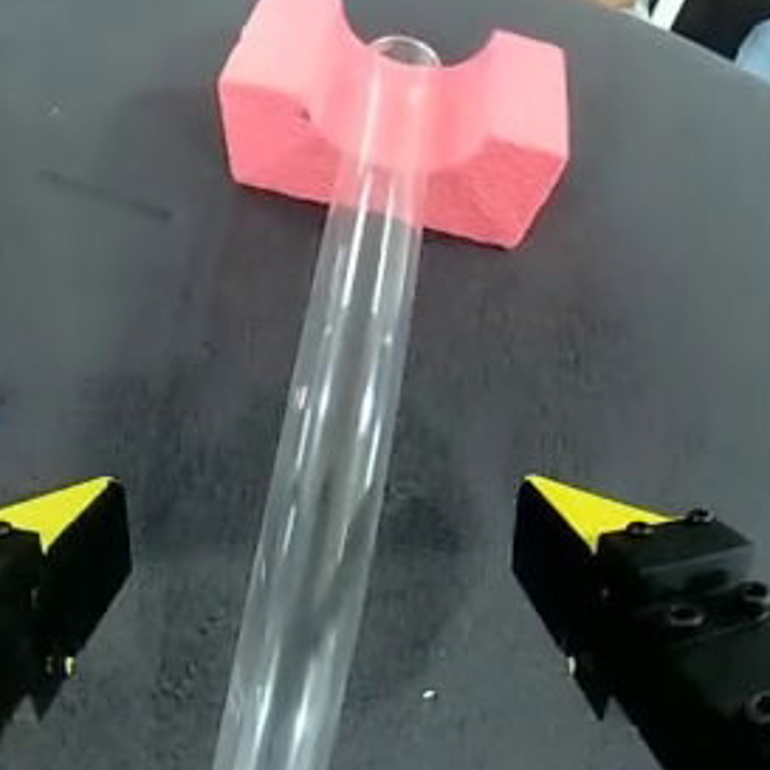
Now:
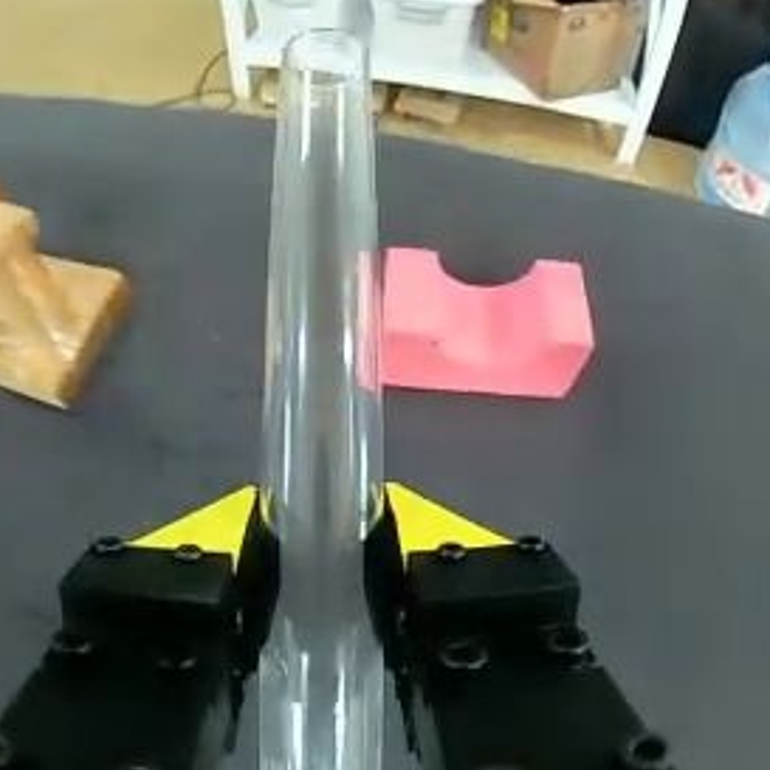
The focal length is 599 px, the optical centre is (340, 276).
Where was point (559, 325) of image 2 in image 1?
[516, 118]
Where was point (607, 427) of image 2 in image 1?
[579, 299]
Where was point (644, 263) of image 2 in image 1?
[649, 103]
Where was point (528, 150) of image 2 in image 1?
hidden
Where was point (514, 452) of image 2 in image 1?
[426, 310]
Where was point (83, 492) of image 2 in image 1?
out of view
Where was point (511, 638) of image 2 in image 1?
on the gripper
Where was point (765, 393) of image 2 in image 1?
out of view
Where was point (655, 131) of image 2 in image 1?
hidden
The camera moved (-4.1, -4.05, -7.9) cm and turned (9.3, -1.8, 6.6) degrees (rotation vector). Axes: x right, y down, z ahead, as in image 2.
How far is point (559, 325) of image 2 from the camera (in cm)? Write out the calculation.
Same point in image 1: (516, 118)
Lens distortion: too large to triangulate
Depth ≈ 21.4 cm
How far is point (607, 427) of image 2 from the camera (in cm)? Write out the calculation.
Same point in image 1: (579, 299)
Lens distortion: too large to triangulate
Depth ≈ 22.9 cm
